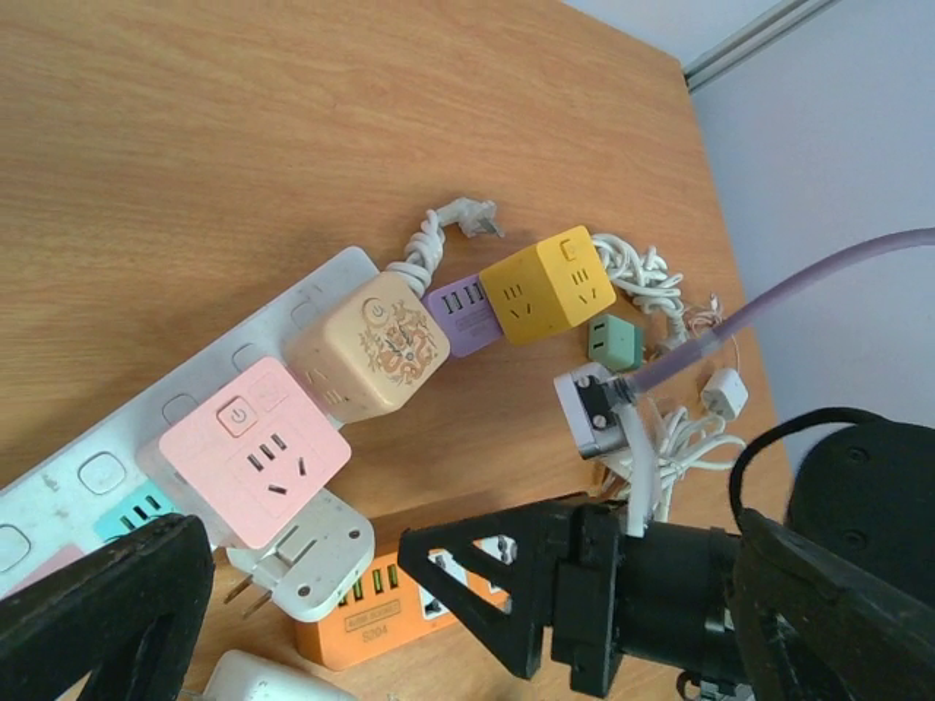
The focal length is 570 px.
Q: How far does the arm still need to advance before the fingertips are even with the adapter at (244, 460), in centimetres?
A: 11.1 cm
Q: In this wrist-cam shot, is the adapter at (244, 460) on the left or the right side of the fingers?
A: Left
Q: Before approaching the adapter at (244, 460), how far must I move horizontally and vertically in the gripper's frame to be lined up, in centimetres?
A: Left: 8.9 cm and down: 6.8 cm
